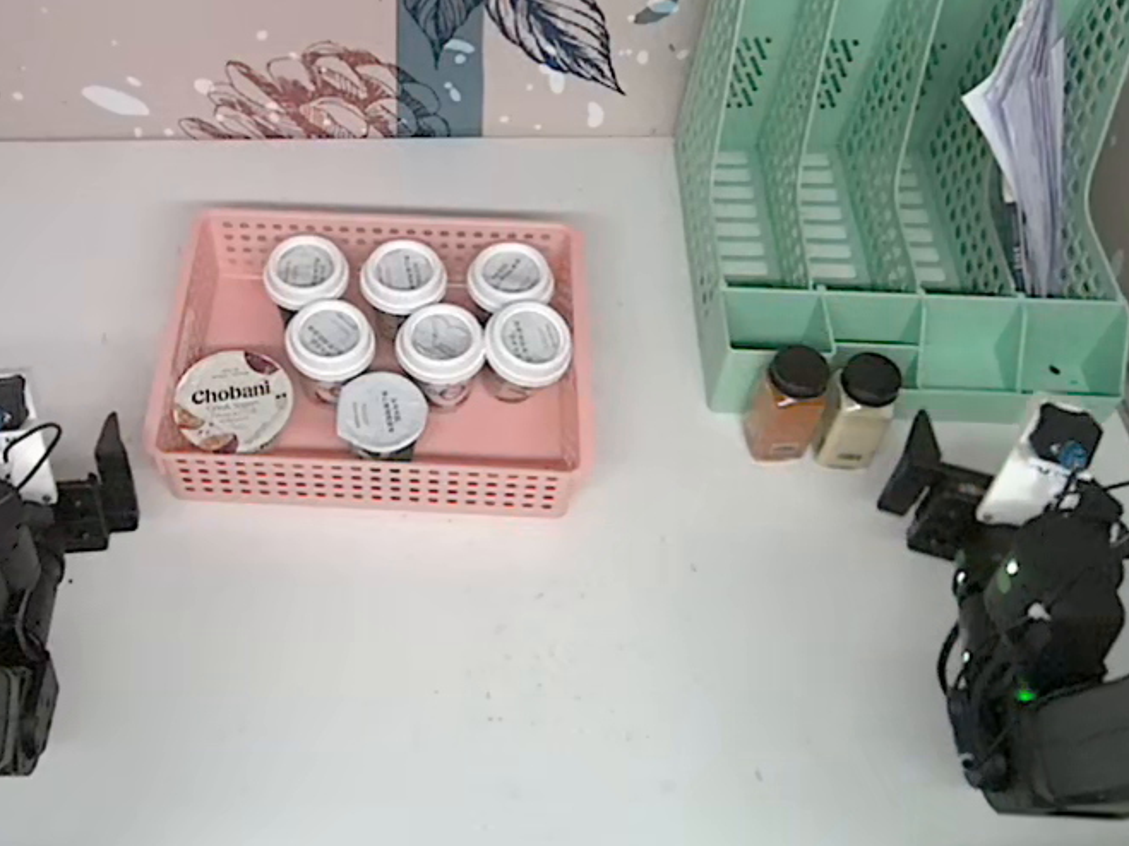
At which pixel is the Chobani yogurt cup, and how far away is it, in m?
(233, 401), 0.994 m
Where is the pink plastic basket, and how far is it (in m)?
(326, 358), 0.997 m
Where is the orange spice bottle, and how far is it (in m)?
(773, 430), 0.977 m
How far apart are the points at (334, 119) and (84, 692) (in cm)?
60.0
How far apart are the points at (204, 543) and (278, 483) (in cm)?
7.9
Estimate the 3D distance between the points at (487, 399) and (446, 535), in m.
0.128
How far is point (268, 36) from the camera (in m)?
1.192
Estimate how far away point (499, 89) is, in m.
1.235
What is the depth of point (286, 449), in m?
1.021
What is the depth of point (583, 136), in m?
1.266
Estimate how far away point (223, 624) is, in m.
0.933
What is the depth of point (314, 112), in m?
1.249
